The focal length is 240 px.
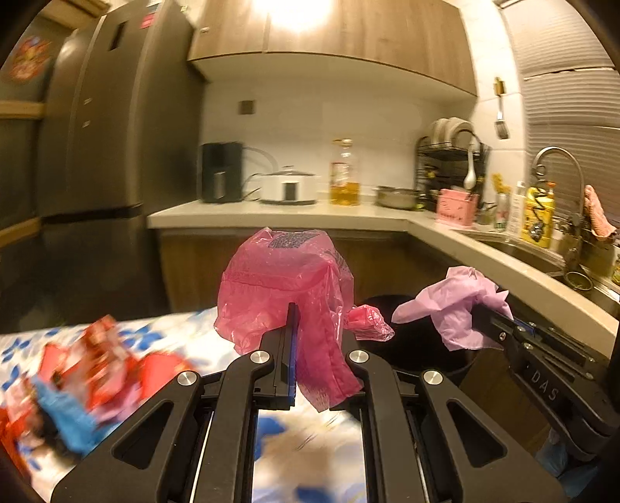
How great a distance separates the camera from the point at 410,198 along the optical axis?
3.714 ft

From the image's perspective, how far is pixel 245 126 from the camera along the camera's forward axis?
1185 millimetres

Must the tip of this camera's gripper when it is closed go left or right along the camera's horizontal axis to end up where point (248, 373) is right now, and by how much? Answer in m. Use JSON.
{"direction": "left", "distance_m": 0.019}

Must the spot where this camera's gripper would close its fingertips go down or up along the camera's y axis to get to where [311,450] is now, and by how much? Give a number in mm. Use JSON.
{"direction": "down", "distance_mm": 187}

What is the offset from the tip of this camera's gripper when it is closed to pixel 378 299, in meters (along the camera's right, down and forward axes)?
(0.130, 0.051, 0.296)

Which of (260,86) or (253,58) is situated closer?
(253,58)

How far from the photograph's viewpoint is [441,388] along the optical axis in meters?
0.057

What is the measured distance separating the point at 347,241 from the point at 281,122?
0.824 metres

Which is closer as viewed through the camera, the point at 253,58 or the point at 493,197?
the point at 253,58

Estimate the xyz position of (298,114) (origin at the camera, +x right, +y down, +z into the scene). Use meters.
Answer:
(-0.057, -0.783, 1.193)

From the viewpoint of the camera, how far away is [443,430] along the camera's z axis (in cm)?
4.2

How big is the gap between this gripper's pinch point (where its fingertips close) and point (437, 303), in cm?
9.9

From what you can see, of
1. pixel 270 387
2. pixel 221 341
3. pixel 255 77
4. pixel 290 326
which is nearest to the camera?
pixel 270 387

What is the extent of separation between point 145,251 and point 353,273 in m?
0.794

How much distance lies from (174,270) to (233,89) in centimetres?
106.2

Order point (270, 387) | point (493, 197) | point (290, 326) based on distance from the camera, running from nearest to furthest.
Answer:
point (270, 387), point (290, 326), point (493, 197)

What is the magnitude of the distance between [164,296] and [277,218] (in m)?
0.589

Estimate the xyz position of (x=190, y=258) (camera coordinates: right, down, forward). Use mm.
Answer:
(-444, 21, 830)

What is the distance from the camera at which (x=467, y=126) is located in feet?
2.901

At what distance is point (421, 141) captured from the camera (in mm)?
1247

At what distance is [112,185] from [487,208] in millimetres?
1596

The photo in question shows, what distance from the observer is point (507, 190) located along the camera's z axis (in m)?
0.772

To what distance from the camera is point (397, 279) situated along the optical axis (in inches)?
36.07

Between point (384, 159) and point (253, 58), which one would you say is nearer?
point (253, 58)

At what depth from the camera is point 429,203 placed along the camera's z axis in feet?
4.067

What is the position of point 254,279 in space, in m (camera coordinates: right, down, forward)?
(-0.029, 0.015, 0.128)

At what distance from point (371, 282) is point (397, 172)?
79.3 cm
